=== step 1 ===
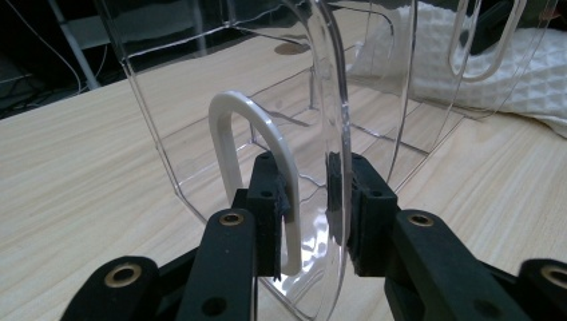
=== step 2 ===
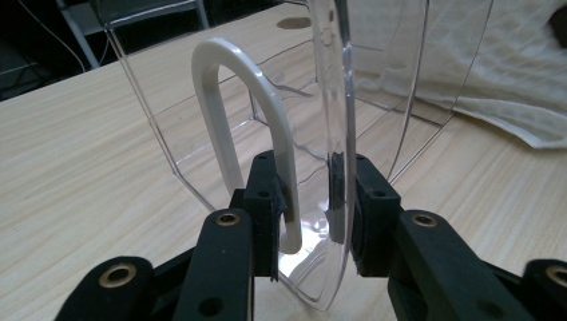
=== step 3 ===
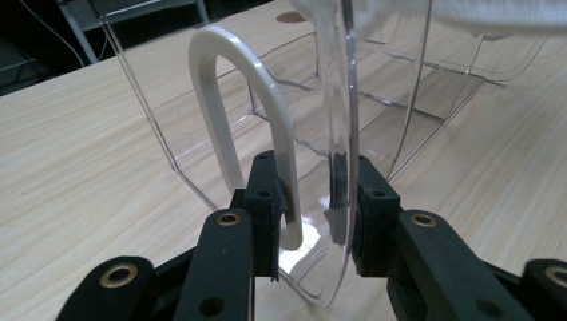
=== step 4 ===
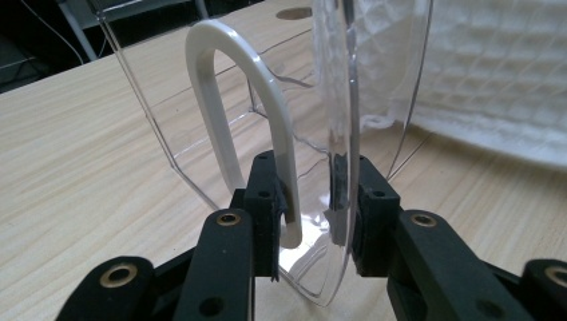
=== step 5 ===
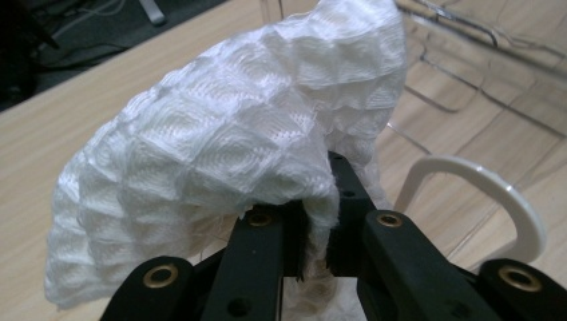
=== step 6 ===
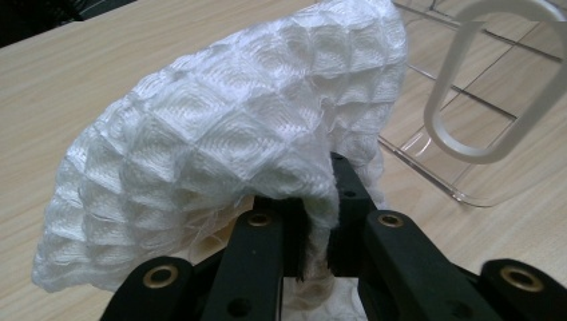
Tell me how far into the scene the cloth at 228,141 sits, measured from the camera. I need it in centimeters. 7 cm
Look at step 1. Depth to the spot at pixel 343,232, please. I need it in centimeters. 9 cm
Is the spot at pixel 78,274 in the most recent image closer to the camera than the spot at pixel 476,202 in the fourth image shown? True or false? true
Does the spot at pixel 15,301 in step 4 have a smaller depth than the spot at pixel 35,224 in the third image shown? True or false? true
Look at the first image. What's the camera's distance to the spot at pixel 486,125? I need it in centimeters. 26 cm
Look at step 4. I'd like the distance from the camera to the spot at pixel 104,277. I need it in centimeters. 6 cm
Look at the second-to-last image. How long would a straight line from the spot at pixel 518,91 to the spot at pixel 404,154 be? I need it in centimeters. 11 cm
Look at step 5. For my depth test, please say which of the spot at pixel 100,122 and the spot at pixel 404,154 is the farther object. the spot at pixel 100,122
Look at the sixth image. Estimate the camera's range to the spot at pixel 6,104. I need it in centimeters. 26 cm
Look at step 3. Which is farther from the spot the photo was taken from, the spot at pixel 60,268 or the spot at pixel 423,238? the spot at pixel 60,268
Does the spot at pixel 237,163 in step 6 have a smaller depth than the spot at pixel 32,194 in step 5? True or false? true
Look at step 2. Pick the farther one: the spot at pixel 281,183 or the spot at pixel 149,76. the spot at pixel 149,76
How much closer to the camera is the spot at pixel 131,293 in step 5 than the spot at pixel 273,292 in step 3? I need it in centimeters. 8 cm
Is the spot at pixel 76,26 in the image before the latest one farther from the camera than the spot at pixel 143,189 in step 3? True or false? true
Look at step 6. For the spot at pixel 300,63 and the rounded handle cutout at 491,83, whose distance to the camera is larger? the rounded handle cutout at 491,83
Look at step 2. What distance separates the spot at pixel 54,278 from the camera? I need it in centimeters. 15 cm
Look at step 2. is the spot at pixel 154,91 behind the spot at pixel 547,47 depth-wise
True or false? true
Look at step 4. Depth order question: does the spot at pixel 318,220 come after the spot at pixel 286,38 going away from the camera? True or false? false
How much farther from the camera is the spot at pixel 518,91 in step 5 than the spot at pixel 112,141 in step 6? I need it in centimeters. 15 cm
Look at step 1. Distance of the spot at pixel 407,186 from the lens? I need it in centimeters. 21 cm
